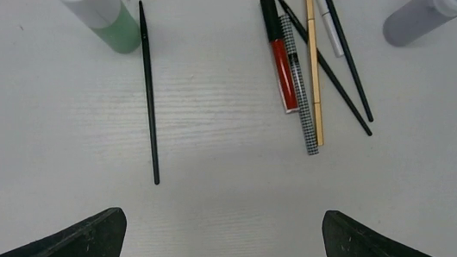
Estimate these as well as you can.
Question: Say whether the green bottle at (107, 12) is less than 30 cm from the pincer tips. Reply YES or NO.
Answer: YES

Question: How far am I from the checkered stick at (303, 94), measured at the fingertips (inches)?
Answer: 7.6 in

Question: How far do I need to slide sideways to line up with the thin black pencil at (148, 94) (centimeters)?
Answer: left: 7.3 cm

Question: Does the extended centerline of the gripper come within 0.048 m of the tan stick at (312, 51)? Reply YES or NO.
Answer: NO

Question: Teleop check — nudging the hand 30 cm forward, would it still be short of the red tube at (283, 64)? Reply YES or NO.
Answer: NO

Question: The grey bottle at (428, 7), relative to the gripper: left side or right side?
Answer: right

